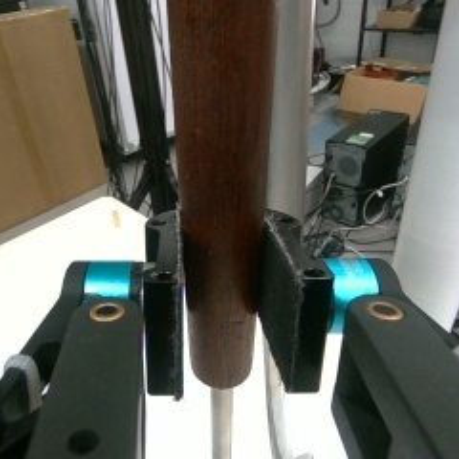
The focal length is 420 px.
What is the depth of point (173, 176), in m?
1.660
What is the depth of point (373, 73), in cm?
261.6
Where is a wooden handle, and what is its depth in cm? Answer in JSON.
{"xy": [222, 29], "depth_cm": 7.0}
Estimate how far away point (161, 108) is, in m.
1.544
